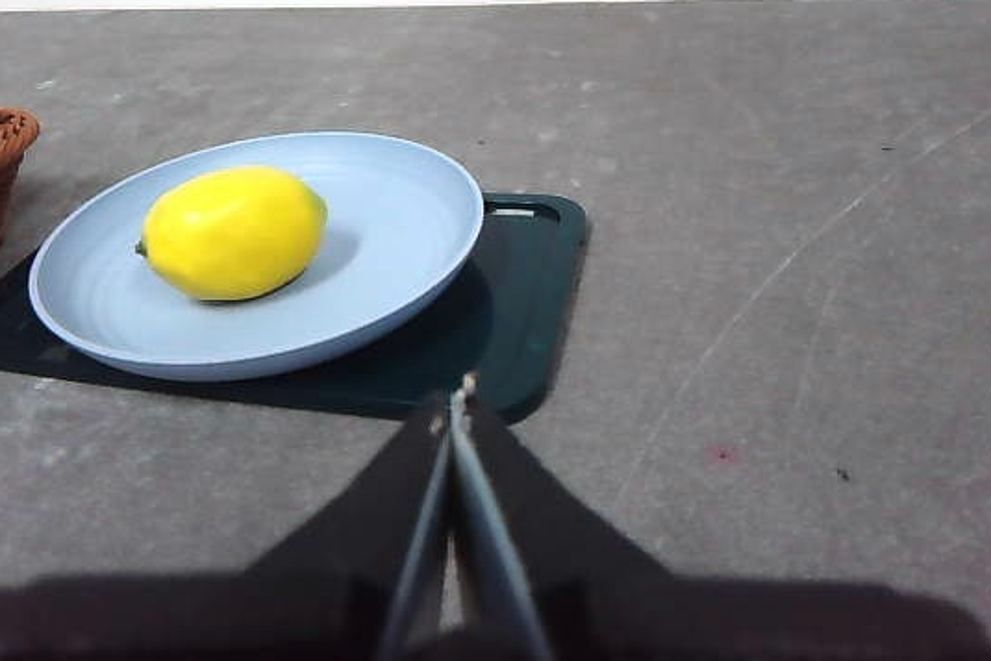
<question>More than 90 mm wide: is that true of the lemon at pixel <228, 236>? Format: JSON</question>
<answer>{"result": false}</answer>
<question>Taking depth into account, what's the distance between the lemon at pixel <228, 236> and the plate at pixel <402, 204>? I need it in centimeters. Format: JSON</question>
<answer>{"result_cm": 10.3}</answer>
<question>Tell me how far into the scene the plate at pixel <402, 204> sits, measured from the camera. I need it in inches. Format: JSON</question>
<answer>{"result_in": 16.3}</answer>
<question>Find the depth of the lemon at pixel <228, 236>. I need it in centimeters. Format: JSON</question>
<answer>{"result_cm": 33.8}</answer>
